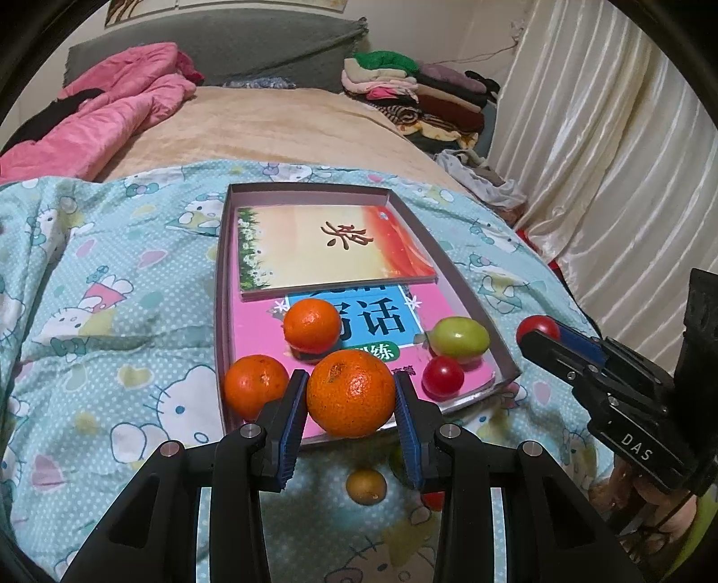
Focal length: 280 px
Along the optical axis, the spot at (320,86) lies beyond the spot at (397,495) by 125.3 cm.
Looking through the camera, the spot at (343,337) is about 22.4 cm away.
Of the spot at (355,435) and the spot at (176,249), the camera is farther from the spot at (176,249).
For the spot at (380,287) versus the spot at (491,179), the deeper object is the spot at (491,179).
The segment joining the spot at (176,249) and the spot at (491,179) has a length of 141.8 cm.
